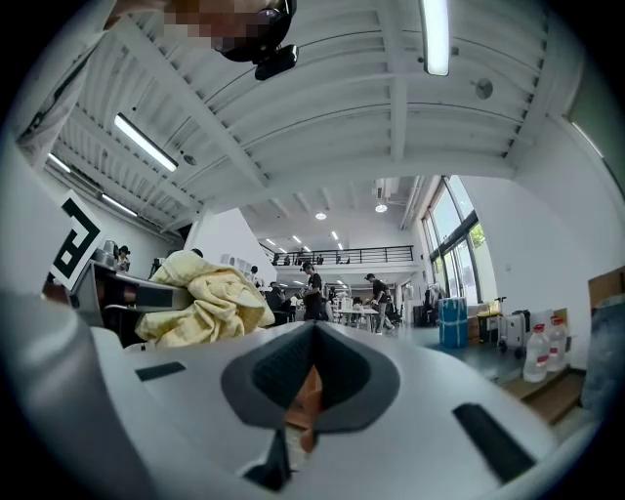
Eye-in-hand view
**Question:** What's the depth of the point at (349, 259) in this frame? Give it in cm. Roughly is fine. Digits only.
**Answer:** 625

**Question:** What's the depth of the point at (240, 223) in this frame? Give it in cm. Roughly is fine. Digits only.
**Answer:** 428

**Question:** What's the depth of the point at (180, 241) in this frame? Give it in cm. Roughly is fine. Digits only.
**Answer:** 359

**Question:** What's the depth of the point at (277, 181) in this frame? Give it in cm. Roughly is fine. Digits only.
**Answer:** 200

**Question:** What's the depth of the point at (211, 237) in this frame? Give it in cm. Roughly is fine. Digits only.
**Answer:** 322

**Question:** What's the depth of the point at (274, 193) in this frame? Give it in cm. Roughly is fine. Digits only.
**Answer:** 205

